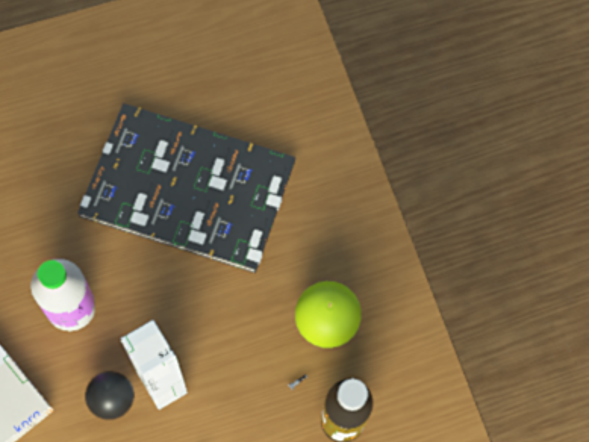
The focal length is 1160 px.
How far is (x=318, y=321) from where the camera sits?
52.60 inches

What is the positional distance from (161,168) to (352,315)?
0.313m

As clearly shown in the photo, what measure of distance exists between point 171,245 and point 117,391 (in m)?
0.206

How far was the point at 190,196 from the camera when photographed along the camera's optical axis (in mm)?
1443

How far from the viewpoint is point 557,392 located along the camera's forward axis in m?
2.252

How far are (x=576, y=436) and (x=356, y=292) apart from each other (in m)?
0.989

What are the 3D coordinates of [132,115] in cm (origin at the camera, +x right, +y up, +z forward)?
(-20.6, 13.4, 147.8)

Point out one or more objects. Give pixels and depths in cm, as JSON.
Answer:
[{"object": "box", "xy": [155, 364], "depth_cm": 118.8}, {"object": "bottle", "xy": [345, 410], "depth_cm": 122.6}, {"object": "book", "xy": [188, 188], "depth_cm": 144.6}]

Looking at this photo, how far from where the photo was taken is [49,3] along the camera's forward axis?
98.85 inches

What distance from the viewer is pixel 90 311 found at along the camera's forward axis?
1377 mm

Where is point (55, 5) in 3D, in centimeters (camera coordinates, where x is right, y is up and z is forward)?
(-51.4, 46.4, 251.0)

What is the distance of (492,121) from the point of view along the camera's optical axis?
8.022ft

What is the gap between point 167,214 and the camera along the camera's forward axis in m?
1.434

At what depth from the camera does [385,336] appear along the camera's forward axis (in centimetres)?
140.2

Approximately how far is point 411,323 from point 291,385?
6.56 inches
